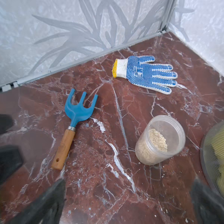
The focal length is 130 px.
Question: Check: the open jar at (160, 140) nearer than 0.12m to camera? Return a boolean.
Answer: false

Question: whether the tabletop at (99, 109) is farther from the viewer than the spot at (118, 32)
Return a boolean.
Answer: false

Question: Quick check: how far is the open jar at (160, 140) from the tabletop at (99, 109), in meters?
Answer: 0.197

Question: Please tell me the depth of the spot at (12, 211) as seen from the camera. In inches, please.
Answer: 10.2

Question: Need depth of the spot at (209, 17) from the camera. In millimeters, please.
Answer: 417

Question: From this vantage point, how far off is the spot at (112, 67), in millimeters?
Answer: 431

